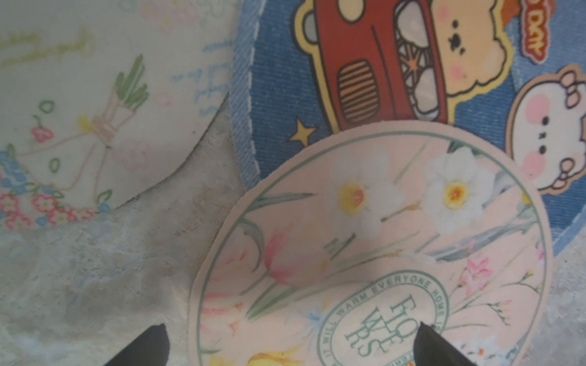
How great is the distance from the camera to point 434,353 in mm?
79

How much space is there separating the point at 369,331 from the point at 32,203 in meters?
0.146

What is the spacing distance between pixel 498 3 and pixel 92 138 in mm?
155

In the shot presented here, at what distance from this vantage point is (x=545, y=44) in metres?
0.104

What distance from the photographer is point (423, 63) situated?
9.9 cm

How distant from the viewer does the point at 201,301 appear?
0.360 feet

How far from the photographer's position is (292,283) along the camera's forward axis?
11.3 cm

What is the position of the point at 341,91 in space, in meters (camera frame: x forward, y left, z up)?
(0.097, -0.018, 0.032)

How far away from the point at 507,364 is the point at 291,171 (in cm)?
16.2

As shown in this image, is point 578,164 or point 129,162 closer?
point 129,162

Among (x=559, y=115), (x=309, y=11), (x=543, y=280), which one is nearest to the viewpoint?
(x=309, y=11)

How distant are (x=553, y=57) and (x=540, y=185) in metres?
0.052

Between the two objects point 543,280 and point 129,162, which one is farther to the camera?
point 543,280

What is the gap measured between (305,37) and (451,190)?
8.6cm

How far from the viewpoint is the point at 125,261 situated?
101mm

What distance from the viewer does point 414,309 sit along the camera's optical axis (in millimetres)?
126

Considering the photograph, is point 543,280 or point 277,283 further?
point 543,280

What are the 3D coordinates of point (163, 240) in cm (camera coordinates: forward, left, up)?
(10.2, 5.0, -2.1)

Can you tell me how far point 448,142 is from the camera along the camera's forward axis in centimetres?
10.7

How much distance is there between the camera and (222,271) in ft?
0.354

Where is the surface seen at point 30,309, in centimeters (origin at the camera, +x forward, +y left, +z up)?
(10.1, 10.0, -4.5)

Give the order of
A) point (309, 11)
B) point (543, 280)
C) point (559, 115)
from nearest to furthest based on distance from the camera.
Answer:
point (309, 11), point (559, 115), point (543, 280)

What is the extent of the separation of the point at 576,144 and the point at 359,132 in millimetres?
104
